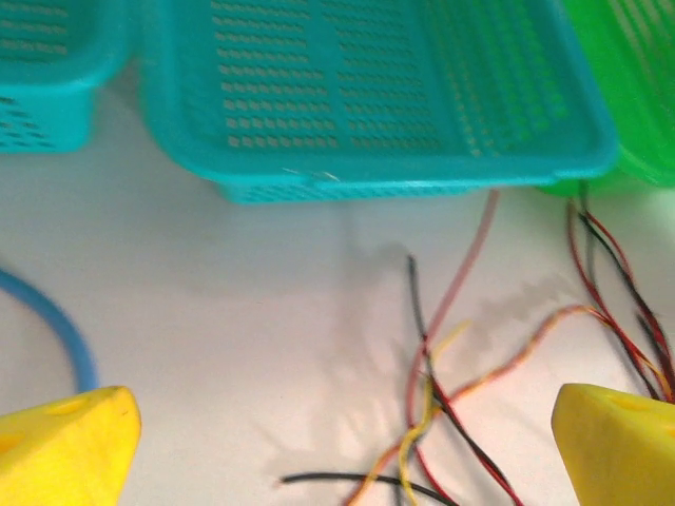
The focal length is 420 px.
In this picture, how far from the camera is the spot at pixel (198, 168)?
Around 15.8 cm.

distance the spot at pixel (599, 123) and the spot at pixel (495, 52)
Just about 10.3 cm.

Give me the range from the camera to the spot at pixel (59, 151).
The camera is 23.9 cm from the spot at pixel (59, 151).

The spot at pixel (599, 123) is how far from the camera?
Approximately 24.8 cm.

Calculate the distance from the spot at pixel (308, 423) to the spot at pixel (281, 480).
Best guess: 3.2 cm.

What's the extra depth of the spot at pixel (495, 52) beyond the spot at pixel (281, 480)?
8.4 cm farther.

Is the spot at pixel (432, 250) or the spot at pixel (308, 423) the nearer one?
The spot at pixel (308, 423) is closer.

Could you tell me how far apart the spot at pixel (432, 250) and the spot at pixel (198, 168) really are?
They're about 19.5 cm apart.

